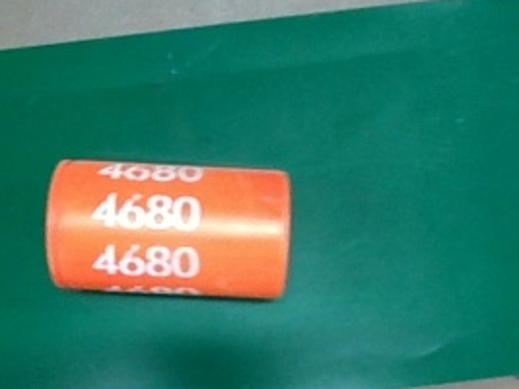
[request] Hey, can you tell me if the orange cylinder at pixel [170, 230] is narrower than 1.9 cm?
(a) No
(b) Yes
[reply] (a) No
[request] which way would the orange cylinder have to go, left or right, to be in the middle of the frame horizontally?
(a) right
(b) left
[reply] (a) right
